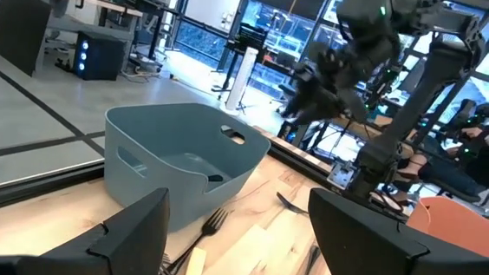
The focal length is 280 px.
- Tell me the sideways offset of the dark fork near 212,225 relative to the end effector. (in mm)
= left 14
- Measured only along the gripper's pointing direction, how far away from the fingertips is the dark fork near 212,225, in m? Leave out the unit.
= 0.271
